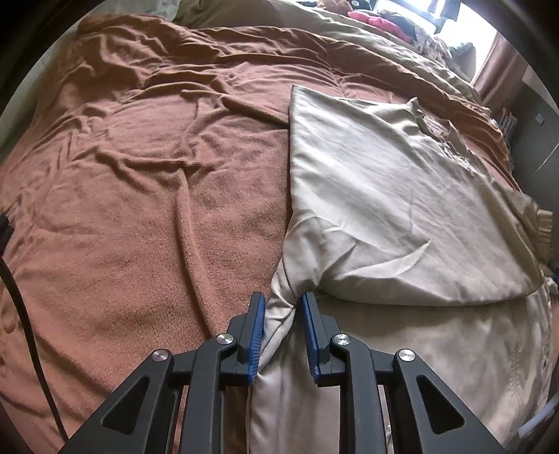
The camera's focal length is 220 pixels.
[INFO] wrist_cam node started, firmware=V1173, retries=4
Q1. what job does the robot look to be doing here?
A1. Folding a garment on a bed

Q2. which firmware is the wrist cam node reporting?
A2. V1173

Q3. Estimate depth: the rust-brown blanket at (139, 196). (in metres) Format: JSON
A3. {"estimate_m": 0.15}

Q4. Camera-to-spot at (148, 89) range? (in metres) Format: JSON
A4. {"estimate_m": 0.24}

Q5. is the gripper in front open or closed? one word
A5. Open

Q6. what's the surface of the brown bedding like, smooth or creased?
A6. It's creased, with wavy wrinkles and folds running across it.

